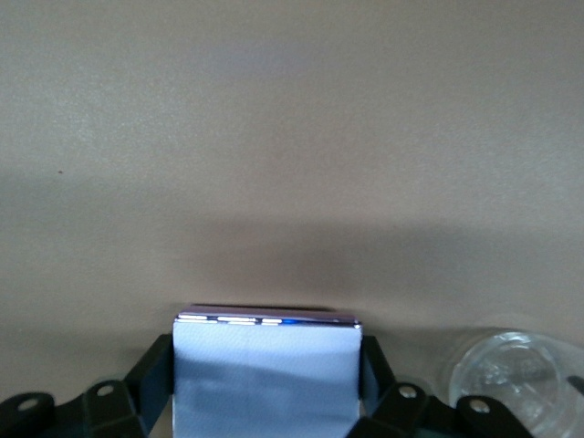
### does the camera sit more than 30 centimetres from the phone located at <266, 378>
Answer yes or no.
no

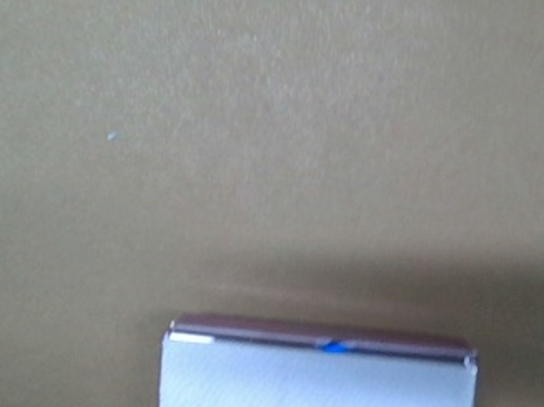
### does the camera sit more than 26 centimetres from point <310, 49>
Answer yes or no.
no

